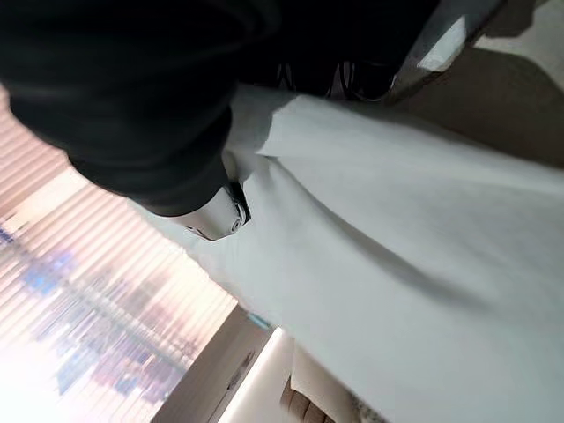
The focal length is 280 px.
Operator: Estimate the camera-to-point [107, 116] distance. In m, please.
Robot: 0.081 metres
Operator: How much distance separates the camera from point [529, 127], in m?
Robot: 0.139 metres
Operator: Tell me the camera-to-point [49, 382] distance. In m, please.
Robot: 0.968 metres
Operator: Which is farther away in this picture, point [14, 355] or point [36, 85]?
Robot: Point [14, 355]
